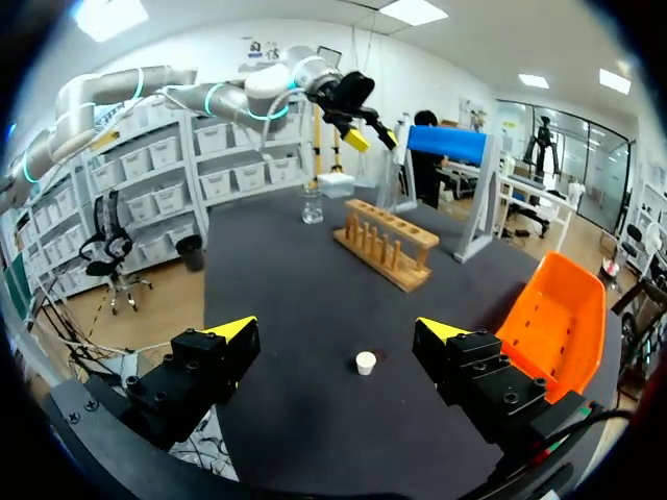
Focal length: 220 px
<question>Looking at this photo, what's the depth of the spot at pixel (401, 76)?</question>
<answer>It's roughly 253 cm from the lens.</answer>
<question>Can you tell if the spot at pixel (373, 192) is closer to the camera than the spot at pixel (280, 166)? (Y/N)</question>
<answer>Y</answer>
<question>Is the spot at pixel (166, 257) less than 300 cm from the camera? (Y/N)</question>
<answer>Y</answer>
<question>How far back from the lens is the spot at pixel (165, 236)?</question>
<answer>Roughly 161 cm.</answer>
<question>camera to the spot at pixel (480, 224) distance pls</question>
<answer>172 cm, roughly.</answer>
<question>What's the camera depth reading for the spot at pixel (373, 182)?</question>
<answer>Its depth is about 87 cm.</answer>
